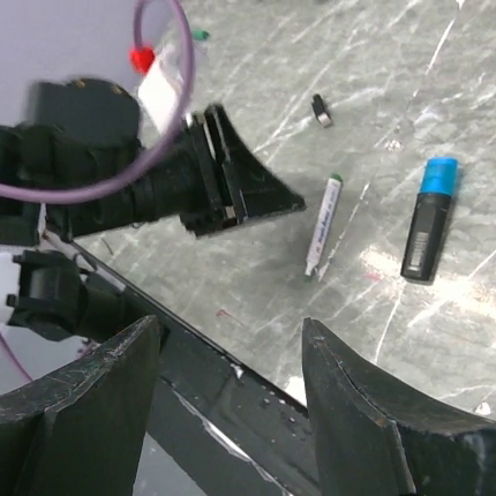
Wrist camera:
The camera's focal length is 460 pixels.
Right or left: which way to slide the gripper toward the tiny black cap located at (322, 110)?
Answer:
right
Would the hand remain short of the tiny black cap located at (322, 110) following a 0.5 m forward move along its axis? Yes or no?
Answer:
no
